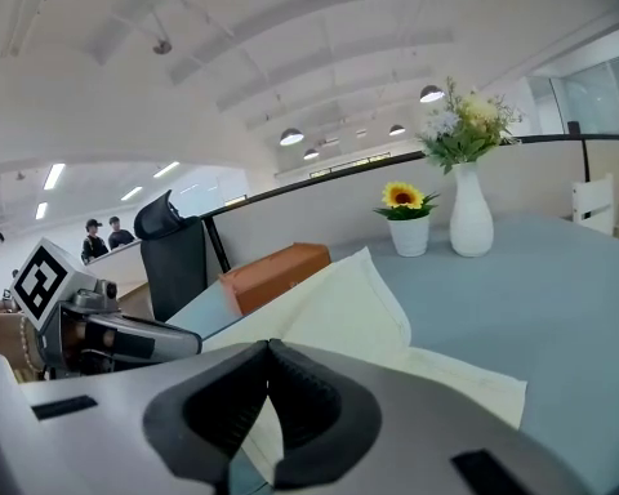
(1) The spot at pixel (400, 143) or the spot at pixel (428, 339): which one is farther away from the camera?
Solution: spot at pixel (400, 143)
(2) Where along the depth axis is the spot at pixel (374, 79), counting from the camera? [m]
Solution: 3.62
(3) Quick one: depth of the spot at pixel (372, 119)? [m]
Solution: 4.99
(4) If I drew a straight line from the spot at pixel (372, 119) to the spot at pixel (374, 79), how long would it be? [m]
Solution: 1.41
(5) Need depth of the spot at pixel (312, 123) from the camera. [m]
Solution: 4.82
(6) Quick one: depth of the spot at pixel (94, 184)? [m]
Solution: 2.61
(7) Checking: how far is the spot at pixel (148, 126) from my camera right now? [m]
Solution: 2.00
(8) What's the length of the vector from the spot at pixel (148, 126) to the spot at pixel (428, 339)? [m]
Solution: 3.63
